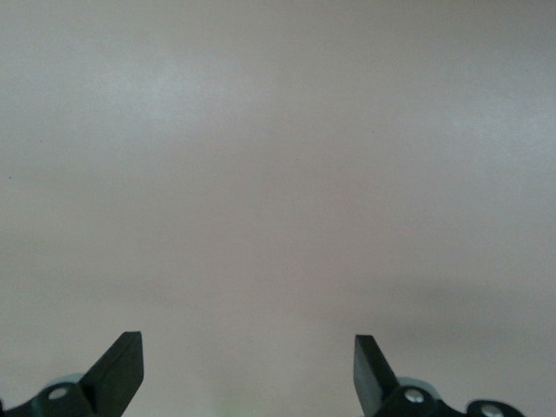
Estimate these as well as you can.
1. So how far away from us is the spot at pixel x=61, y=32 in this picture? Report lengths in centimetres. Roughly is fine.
59 centimetres
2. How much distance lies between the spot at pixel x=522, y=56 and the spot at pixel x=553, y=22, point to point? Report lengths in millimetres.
61 millimetres
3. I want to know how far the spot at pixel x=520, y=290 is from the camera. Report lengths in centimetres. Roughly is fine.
58 centimetres
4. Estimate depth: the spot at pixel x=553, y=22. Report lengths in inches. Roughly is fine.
21 inches
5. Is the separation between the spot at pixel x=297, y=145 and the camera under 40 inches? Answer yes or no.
yes
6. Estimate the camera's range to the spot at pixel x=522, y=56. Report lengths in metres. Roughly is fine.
0.54 metres
